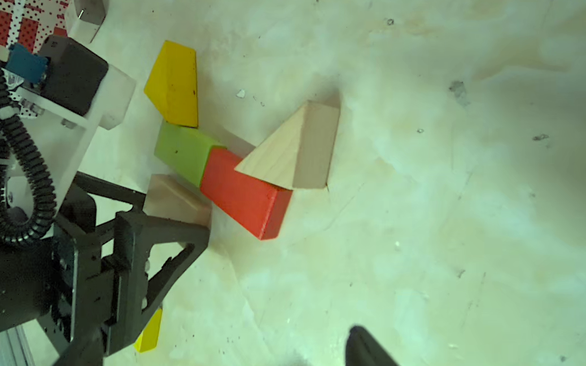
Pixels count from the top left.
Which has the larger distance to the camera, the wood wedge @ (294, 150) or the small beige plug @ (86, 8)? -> the small beige plug
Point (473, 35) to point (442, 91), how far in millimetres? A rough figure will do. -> 24 mm
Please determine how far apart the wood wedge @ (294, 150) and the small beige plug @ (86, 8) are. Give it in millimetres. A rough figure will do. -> 310 mm
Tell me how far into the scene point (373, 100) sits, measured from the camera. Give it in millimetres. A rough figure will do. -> 194 mm
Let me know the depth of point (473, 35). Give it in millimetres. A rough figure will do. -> 169 mm
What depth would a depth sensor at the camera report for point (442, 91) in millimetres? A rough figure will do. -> 177 mm
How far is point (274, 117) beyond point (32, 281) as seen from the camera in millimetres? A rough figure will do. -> 57 mm
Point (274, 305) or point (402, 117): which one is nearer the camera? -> point (402, 117)
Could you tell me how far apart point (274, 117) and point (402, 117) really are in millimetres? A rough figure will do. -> 74 mm
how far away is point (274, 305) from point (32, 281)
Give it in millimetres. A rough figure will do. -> 130 mm
